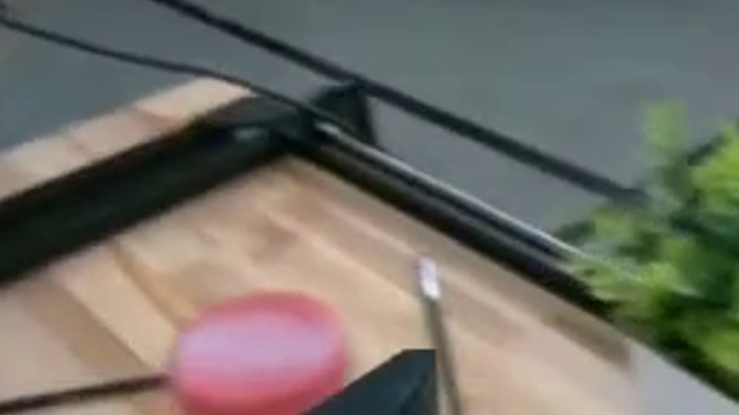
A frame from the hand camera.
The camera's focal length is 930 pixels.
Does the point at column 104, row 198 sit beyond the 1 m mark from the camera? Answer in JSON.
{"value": false}
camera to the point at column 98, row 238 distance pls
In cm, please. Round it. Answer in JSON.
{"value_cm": 65}
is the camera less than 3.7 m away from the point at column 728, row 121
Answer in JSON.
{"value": true}
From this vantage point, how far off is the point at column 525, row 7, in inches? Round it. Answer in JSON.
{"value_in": 125}
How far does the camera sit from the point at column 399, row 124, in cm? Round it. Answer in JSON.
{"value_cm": 256}
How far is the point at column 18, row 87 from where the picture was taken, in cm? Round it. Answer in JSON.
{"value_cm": 315}
